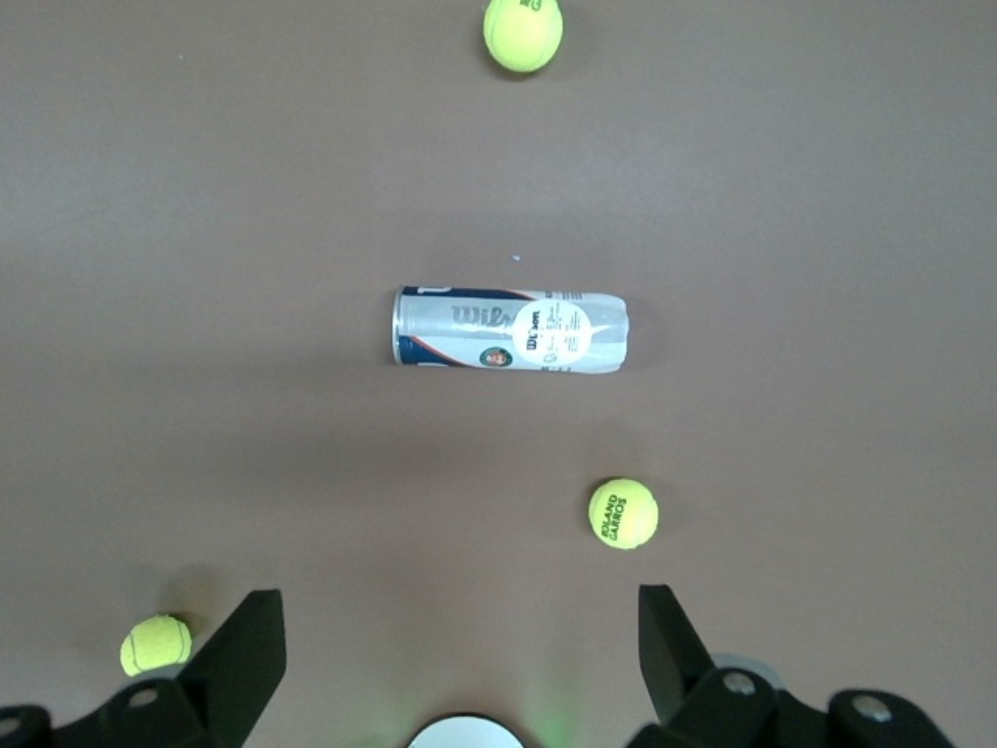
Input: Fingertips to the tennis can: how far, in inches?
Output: 15.1 in
